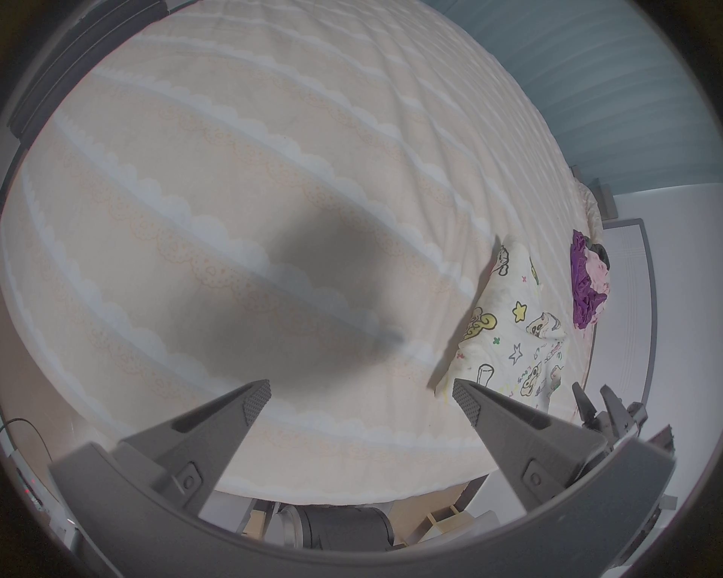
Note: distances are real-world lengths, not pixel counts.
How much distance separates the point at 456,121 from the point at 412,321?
0.853ft

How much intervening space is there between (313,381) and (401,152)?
0.196m

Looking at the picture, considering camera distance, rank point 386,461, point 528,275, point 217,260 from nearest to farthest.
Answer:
point 217,260, point 386,461, point 528,275

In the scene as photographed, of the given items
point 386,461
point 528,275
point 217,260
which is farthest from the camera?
point 528,275

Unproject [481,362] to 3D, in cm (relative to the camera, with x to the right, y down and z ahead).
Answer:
(10.2, 6.1, 14.2)

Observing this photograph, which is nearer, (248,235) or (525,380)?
(248,235)

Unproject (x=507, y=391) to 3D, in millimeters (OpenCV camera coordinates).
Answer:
(155, 108, 161)

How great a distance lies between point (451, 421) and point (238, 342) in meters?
0.207

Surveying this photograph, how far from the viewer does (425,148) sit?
0.162m

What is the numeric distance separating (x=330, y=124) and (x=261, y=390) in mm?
185

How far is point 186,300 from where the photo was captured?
89 millimetres

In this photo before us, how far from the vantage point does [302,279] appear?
0.117 metres

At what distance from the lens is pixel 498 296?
158 mm

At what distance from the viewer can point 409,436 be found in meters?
0.146

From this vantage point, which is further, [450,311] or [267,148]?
[450,311]

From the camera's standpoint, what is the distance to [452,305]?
167 mm

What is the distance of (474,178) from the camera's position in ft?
0.628

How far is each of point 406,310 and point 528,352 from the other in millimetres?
161

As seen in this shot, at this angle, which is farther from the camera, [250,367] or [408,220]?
[408,220]

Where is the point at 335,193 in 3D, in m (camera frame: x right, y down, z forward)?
(-0.017, -0.066, 0.127)

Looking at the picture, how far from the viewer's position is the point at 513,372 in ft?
0.528

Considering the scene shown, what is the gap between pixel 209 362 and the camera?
3.64 inches

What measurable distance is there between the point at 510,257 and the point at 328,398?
0.213 metres
